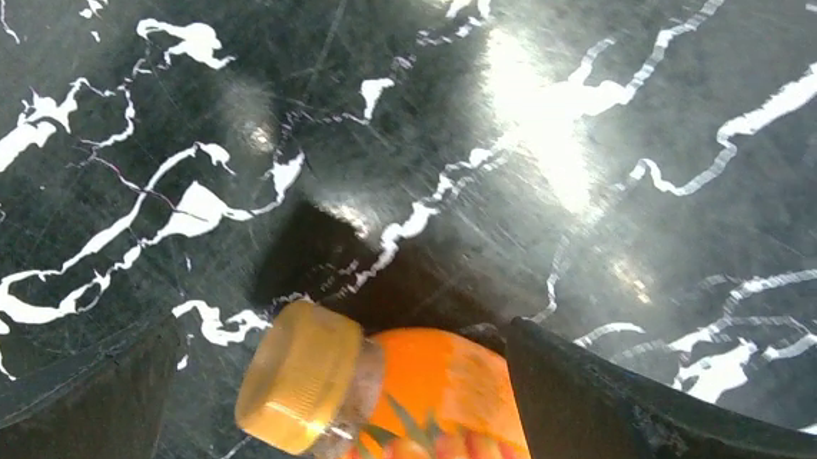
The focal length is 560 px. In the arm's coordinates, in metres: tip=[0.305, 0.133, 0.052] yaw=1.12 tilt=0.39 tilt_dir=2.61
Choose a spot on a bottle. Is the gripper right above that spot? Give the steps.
Bottle: pixel (405, 413)
Where the gripper would land: (341, 330)
Offset right in the image ≈ 0.016 m
Offset up in the image ≈ -0.015 m
Image right, in the arm's axes = (cos(yaw), sin(yaw)) = (cos(1.12), sin(1.12)) = (0.436, 0.900)
Image up, in the arm's axes = (-sin(yaw), cos(yaw)) = (-0.900, 0.436)
Move = offset right * image right + offset up * image up = 0.016 * (0.436, 0.900) + (-0.015) * (-0.900, 0.436) = (0.020, 0.008) m
New position = tip + move = (0.305, 0.133) + (0.020, 0.008) = (0.325, 0.141) m
Distance to move = sqrt(0.020^2 + 0.008^2) = 0.022 m
Lined up (within 0.02 m)? 0.022 >= 0.02, so no
